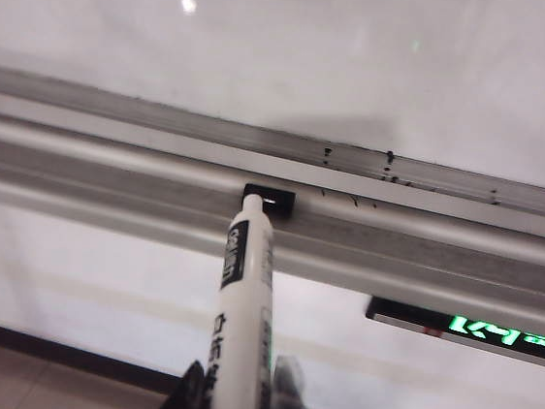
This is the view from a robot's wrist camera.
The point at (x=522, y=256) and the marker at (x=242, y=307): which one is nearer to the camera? The marker at (x=242, y=307)
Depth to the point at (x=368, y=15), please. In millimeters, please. Roughly 216 millimeters
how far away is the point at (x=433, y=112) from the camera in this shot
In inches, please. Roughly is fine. Roughly 9 inches
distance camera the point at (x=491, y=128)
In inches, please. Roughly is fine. Roughly 9 inches
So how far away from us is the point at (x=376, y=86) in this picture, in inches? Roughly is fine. Roughly 9 inches
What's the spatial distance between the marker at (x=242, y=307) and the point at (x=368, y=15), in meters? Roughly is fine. Roughly 0.17 meters
